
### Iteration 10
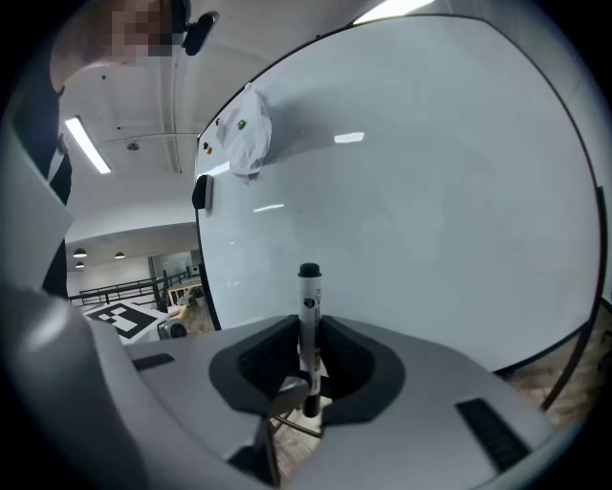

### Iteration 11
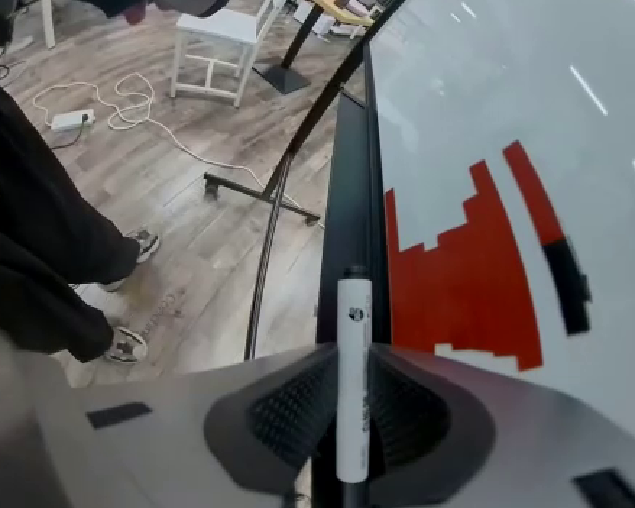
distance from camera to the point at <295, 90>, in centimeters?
approximately 142.2 cm
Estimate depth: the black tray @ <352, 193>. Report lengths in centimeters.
approximately 16.2 cm
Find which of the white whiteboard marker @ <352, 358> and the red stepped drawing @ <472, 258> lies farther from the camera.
the white whiteboard marker
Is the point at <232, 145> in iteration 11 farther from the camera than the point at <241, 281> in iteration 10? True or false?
true
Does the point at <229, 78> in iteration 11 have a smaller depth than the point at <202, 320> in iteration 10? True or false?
true
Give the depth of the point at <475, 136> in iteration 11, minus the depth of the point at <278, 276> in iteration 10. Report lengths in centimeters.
-19.5 cm
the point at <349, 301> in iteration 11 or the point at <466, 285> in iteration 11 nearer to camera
the point at <466, 285> in iteration 11
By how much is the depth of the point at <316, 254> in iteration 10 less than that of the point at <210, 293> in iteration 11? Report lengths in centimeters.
59.3 cm
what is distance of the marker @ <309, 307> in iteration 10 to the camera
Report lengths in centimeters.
approximately 10.2 cm
